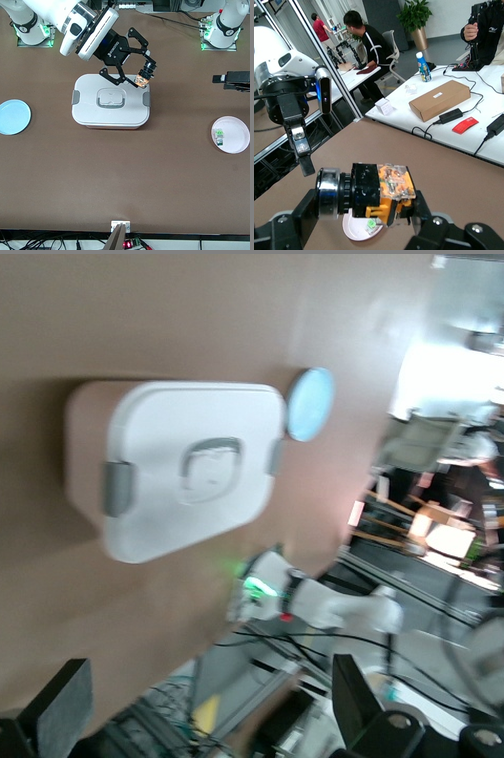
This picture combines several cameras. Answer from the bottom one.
(1) Would the spot at pixel (295, 536) be farther from the viewpoint than the spot at pixel (226, 507)?
Solution: yes
(2) Is the distance from the camera to the spot at pixel (468, 684) smaller than the distance from the camera to the box @ (179, 465)?
Solution: no
(3) What's the depth of the spot at pixel (221, 576) in this frame?
Solution: about 104.6 cm
(4) Determine the distance from the spot at pixel (295, 536) to the box @ (179, 465).
Solution: about 84.2 cm
(5) How far do you reckon the spot at pixel (468, 684) is from the spot at pixel (226, 507)?
Solution: about 47.2 cm
(6) Say how far the spot at pixel (254, 598) is from the spot at pixel (93, 373).
Solution: about 75.5 cm
(7) Ranking the spot at pixel (93, 373) and the spot at pixel (254, 598) by distance from the camera, which comes out farther?
Solution: the spot at pixel (254, 598)
(8) Estimate the camera's range to the spot at pixel (302, 460).
Solution: about 114.9 cm
